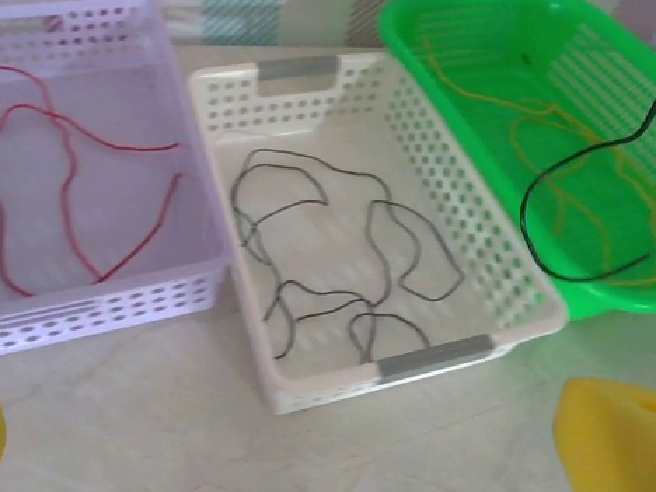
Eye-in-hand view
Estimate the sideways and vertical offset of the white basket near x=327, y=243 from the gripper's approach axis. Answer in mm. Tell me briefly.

You'd move 47 mm to the right and 170 mm down.

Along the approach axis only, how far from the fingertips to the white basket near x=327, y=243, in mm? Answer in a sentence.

To be level with the white basket near x=327, y=243, the gripper must still advance 348 mm.

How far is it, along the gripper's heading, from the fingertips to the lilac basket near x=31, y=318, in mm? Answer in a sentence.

Along where the gripper points, the separation between its tips and the lilac basket near x=31, y=318 is 215 mm.

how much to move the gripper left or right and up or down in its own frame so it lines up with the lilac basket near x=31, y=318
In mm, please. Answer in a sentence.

The gripper should go 155 mm to the left and 148 mm down.

